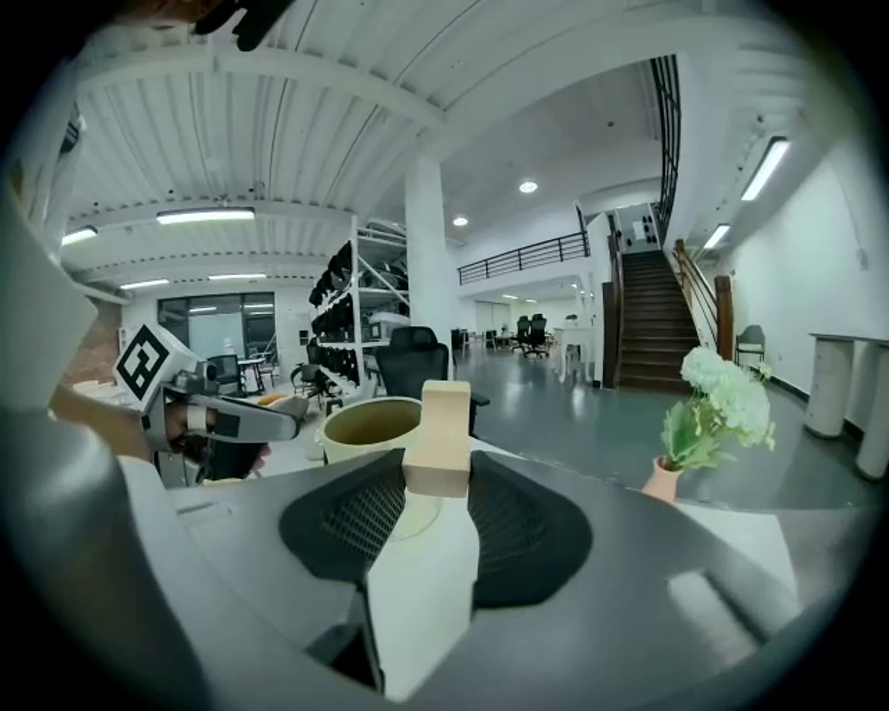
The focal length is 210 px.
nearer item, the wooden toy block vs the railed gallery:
The wooden toy block
